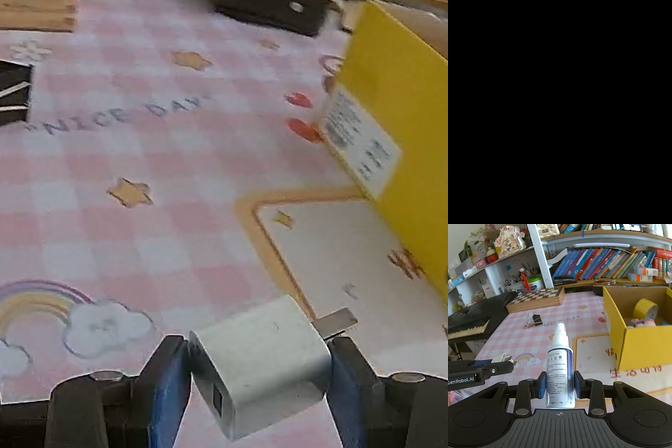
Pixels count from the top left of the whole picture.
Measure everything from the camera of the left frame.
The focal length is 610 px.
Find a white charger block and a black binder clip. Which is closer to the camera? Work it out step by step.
White charger block: at (263, 370), depth ≈ 13.4 cm
Black binder clip: at (6, 94), depth ≈ 36.8 cm
Depths: 13.4 < 36.8
Closer: white charger block
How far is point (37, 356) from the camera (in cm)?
26.0
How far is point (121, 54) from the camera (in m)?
0.504
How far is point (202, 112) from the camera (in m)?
0.466
